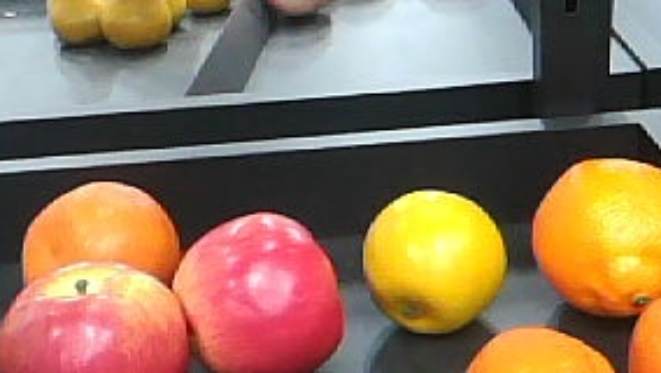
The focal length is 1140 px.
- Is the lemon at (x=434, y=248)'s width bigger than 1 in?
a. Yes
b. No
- a.
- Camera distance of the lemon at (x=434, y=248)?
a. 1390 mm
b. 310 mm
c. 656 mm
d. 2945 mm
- c.
